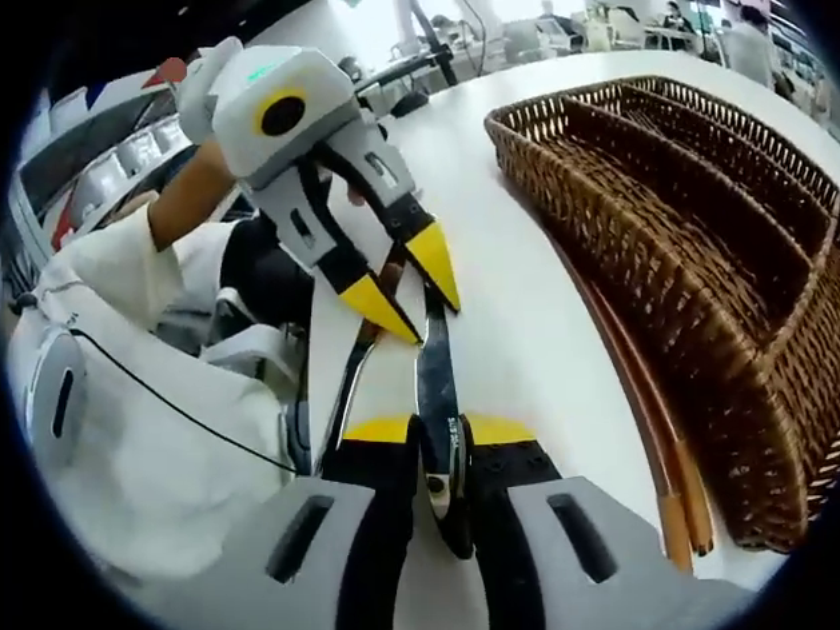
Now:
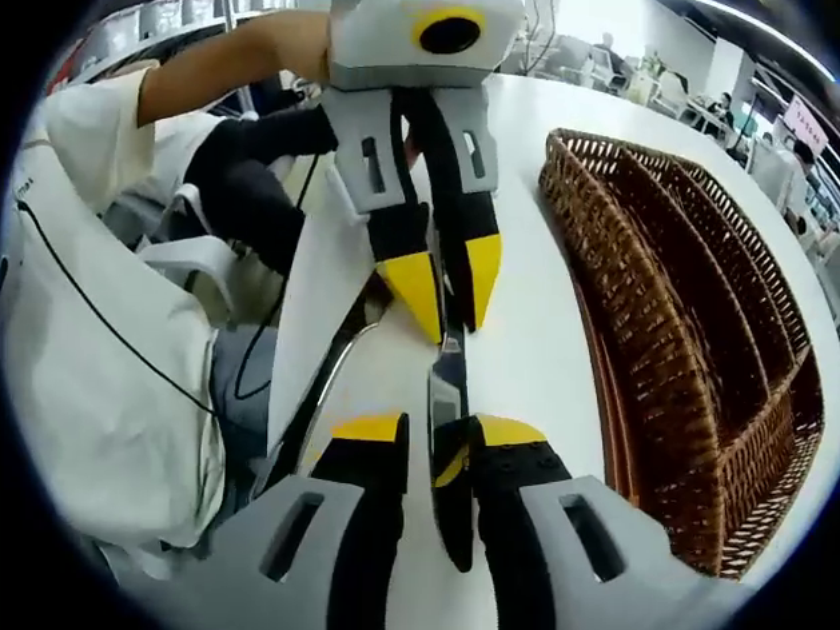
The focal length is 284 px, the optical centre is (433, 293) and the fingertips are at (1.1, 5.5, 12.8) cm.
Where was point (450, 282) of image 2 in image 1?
[425, 283]
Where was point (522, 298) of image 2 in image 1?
[501, 273]
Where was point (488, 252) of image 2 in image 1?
[429, 244]
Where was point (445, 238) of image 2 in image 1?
[397, 249]
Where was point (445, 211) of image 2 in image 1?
[389, 228]
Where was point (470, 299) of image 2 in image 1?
[437, 287]
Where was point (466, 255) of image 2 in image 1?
[413, 255]
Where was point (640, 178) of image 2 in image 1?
[593, 117]
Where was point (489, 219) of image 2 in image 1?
[418, 216]
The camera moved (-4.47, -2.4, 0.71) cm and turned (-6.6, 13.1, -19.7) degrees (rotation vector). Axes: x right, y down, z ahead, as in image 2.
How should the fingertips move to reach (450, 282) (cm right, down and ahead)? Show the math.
In image 1: (425, 283)
Lens distortion: small
Without the rotation = (425, 283) rotated by (6.6, -13.1, 19.7) degrees = (369, 236)
Parallax in x = 369 - 450 = -81 px
Pixels from centre = 369 - 433 = -64 px
Depth = (focal length · move right - pixels from centre · move ahead) / parallax = (284 · (-4.47) - (-64) · 0.71) / (-81) = (-1269.48 - (-45.44)) / (-81) = -1224.04 / (-81) = 15.1 cm
Right of the camera = (x - centre x) · depth / focal length = (450 - 433) · 15.1 / 284 = 0.9 cm
Down from the camera = (y - centre y) · depth / focal length = (282 - 293) · 15.1 / 284 = -0.6 cm
Offset = (right, down, depth) - fingertips = (0.9, -0.6, 15.1) - (1.1, 5.5, 12.8) = (-0.2, -6.1, 2.3) cm
Between the fingers? no
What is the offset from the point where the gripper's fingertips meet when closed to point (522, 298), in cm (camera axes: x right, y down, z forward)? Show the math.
In image 1: (501, 273)
Lens distortion: small
Without the rotation = (501, 273) rotated by (6.6, -13.1, 19.7) degrees = (445, 254)
Parallax in x = 445 - 522 = -77 px
Pixels from centre = 445 - 433 = 12 px
Depth = (focal length · move right - pixels from centre · move ahead) / parallax = (284 · (-4.47) - 12 · 0.71) / (-77) = (-1269.48 - 8.52) / (-77) = -1278 / (-77) = 16.6 cm
Right of the camera ≈ 5.4 cm
Down from the camera ≈ 0.3 cm
Offset = (right, down, depth) - fingertips = (5.4, 0.3, 16.6) - (1.1, 5.5, 12.8) = (4.3, -5.2, 3.8) cm
Between the fingers? no
